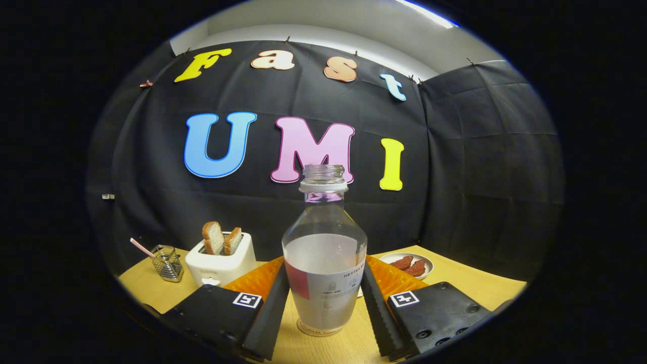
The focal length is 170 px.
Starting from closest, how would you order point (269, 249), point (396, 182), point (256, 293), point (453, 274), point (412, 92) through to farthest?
point (256, 293) → point (453, 274) → point (269, 249) → point (396, 182) → point (412, 92)

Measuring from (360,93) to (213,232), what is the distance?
90.9 centimetres

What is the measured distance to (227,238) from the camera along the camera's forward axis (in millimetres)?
274

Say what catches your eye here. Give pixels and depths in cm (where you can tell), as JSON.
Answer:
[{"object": "desk", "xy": [486, 288]}, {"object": "toaster", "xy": [221, 262], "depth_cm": 21.1}, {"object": "round coaster", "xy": [315, 331]}, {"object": "bottle", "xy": [324, 252], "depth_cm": 9.3}, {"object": "plate", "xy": [426, 263], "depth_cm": 43.6}]

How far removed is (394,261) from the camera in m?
0.499

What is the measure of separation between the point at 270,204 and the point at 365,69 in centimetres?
103.6

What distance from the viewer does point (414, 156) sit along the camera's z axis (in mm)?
849

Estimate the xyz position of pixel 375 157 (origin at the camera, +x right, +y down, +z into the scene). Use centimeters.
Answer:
(21.9, -16.5, 73.2)

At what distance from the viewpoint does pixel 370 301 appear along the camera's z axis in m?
0.077

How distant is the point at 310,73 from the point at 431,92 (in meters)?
0.943

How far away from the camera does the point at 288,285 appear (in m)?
0.108

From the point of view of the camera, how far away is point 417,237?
886 mm

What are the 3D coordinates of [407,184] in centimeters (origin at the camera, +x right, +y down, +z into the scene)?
(42.4, -2.7, 82.3)

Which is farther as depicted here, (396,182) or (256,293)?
(396,182)

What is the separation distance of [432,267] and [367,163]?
21.56 inches

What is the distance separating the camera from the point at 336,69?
0.683 metres

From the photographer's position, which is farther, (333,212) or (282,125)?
(282,125)

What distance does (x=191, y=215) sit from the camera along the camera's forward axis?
1.442ft
